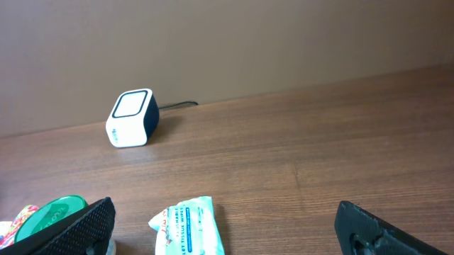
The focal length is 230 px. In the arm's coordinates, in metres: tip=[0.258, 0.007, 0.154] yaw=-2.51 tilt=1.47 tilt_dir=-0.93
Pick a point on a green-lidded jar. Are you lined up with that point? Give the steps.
Green-lidded jar: pixel (67, 205)
Where the gripper would land, going straight down: below the image
Gap right in the image ~ -0.187 m
Gap up in the image ~ 0.103 m
Image right, in the arm's axes = (cos(yaw), sin(yaw)) = (cos(-2.51), sin(-2.51)) = (-0.807, -0.590)
Image up, in the arm's axes = (-sin(yaw), cos(yaw)) = (0.590, -0.807)
Move = gap right * image right + gap up * image up = -0.187 * (-0.807, -0.590) + 0.103 * (0.590, -0.807) = (0.212, 0.027) m
Goal = tip + move = (0.258, 0.007) + (0.212, 0.027) = (0.470, 0.034) m
Length of the move = sqrt(0.212**2 + 0.027**2) = 0.214 m
Lined up (within 0.02 m)? 0.214 >= 0.02, so no
